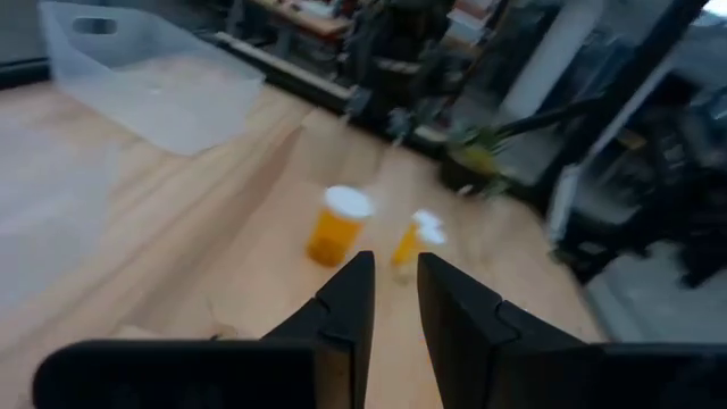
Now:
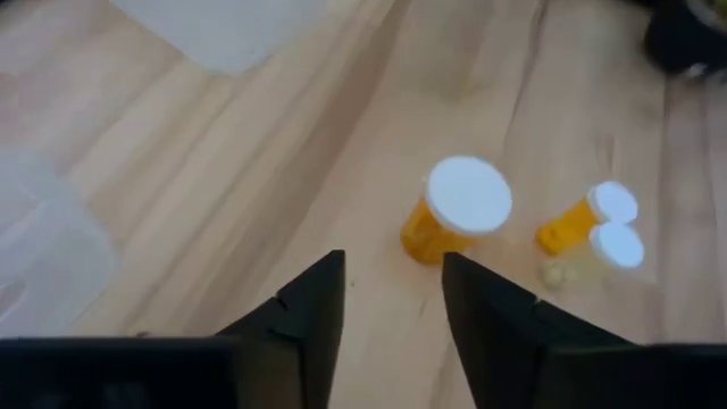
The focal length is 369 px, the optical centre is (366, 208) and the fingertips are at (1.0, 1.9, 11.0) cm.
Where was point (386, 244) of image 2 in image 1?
[296, 252]
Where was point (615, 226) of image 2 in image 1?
[426, 227]
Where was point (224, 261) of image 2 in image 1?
[180, 253]
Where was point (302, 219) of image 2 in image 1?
[237, 235]
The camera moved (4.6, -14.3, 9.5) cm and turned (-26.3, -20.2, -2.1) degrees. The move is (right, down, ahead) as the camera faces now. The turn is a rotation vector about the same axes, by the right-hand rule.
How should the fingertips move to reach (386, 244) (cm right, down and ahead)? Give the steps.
Match in image 1: (296, 252)
Lens distortion: small
Corrected for the turn = (296, 252) rotated by (26.3, 20.2, 2.1) degrees = (431, 75)
Parallax in y = 75 − 244 = -169 px
Pixels from centre = 75 − 208 = -133 px
Depth = (focal length × move down − pixels from centre × move ahead) / parallax = (369 × (-14.3) − (-133) × 9.5) / (-169) = (-5276.7 − (-1263.5)) / (-169) = -4013.2 / (-169) = 23.7 cm
Right of the camera = (x − centre x) × depth / focal length = (386 − 366) × 23.7 / 369 = 1.3 cm
Down from the camera = (y − centre y) × depth / focal length = (244 − 208) × 23.7 / 369 = 2.3 cm
From the fingertips = (right, down, depth) − fingertips = (1.3, 2.3, 23.7) − (1.0, 1.9, 11.0) = (0.3, 0.4, 12.7) cm
Between the fingers? no
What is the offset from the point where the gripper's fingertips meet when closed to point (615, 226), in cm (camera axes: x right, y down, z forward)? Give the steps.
Match in image 1: (426, 227)
Lens distortion: small
Corrected for the turn = (426, 227) rotated by (26.3, 20.2, 2.1) degrees = (593, 42)
Parallax in y = 42 − 226 = -184 px
Pixels from centre = 42 − 208 = -166 px
Depth = (focal length × move down − pixels from centre × move ahead) / parallax = (369 × (-14.3) − (-166) × 9.5) / (-184) = (-5276.7 − (-1577)) / (-184) = -3699.7 / (-184) = 20.1 cm
Right of the camera = (x − centre x) × depth / focal length = (615 − 366) × 20.1 / 369 = 13.6 cm
Down from the camera = (y − centre y) × depth / focal length = (226 − 208) × 20.1 / 369 = 1.0 cm
From the fingertips = (right, down, depth) − fingertips = (13.6, 1.0, 20.1) − (1.0, 1.9, 11.0) = (12.6, -0.9, 9.1) cm
Between the fingers? no
